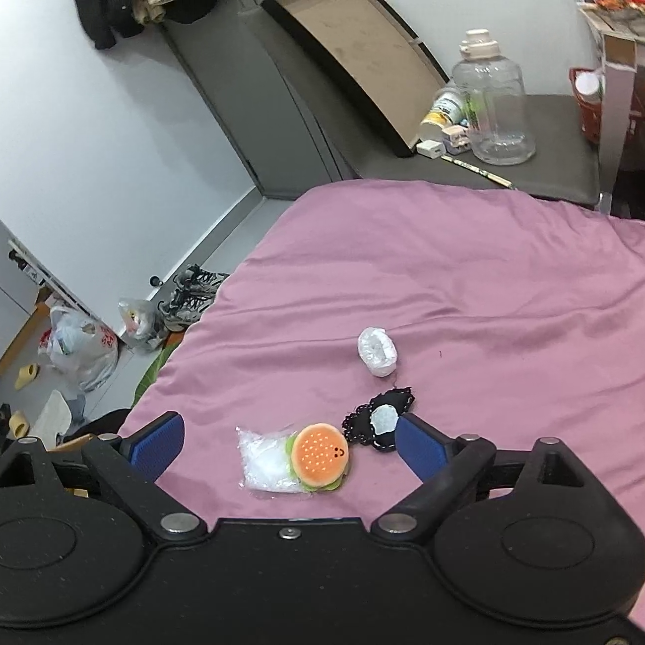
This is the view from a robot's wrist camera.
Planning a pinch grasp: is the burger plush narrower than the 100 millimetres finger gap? Yes.
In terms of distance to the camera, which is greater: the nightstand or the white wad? The nightstand.
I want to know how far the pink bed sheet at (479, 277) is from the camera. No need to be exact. 355 millimetres.
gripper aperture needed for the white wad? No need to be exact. 31 millimetres.
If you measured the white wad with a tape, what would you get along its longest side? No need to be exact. 47 millimetres.
